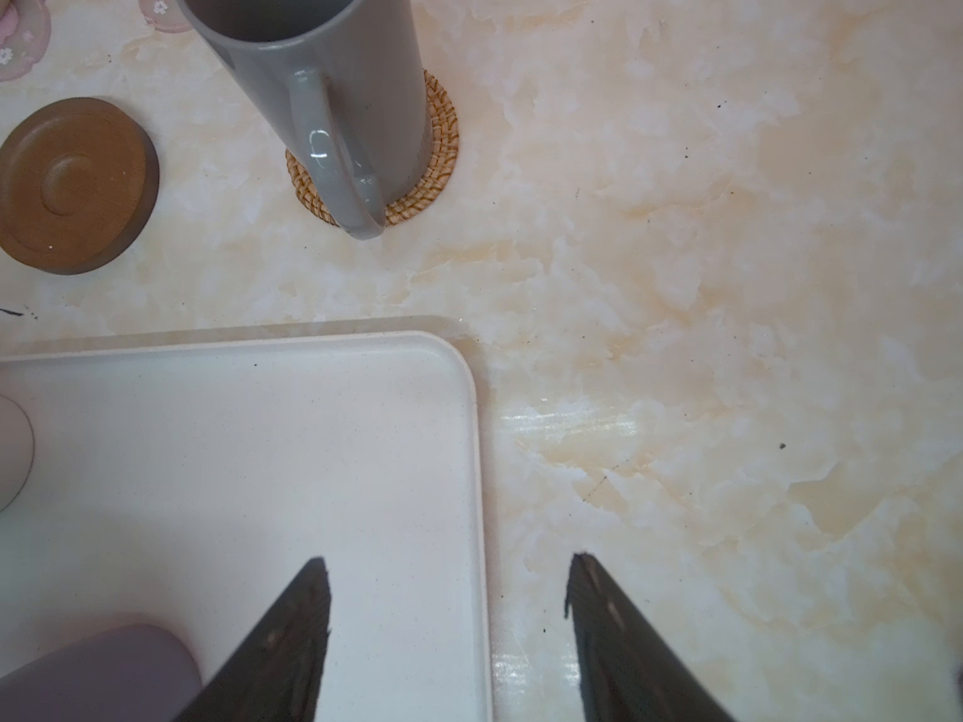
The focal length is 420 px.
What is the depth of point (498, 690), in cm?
20.7
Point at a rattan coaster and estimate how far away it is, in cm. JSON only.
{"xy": [444, 150], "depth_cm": 25.1}
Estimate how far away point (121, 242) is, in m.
0.261
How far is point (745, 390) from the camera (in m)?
0.220
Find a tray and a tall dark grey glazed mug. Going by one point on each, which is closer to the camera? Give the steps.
Tray: at (226, 462), depth ≈ 23.6 cm
Tall dark grey glazed mug: at (314, 43), depth ≈ 14.0 cm
Depths: 14.0 < 23.6
Closer to the camera: tall dark grey glazed mug
